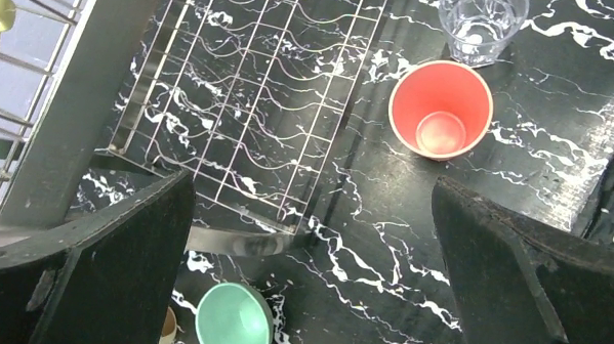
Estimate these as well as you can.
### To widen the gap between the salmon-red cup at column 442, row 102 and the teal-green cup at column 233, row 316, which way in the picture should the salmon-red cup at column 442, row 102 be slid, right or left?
right

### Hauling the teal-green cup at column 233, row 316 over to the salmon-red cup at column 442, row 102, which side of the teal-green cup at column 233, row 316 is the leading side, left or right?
right

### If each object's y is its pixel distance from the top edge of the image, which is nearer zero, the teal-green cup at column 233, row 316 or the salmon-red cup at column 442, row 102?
the salmon-red cup

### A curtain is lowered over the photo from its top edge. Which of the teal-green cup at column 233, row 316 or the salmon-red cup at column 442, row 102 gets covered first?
the salmon-red cup

